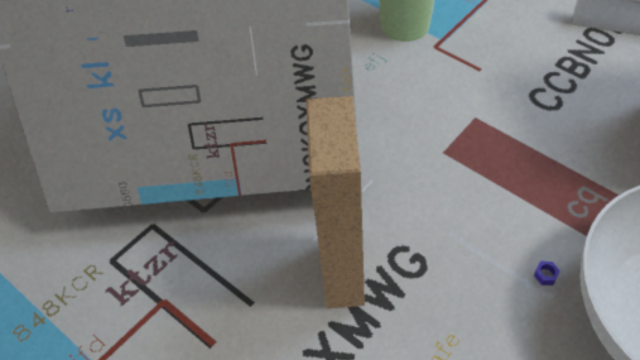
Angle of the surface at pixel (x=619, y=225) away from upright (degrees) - 29°
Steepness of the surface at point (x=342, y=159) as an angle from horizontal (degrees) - 0°
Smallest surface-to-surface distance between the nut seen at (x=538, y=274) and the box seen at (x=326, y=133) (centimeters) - 7.7 centimetres
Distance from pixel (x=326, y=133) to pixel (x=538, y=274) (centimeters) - 13.0 centimetres
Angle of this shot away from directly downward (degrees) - 37°
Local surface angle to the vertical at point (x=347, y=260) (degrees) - 0°
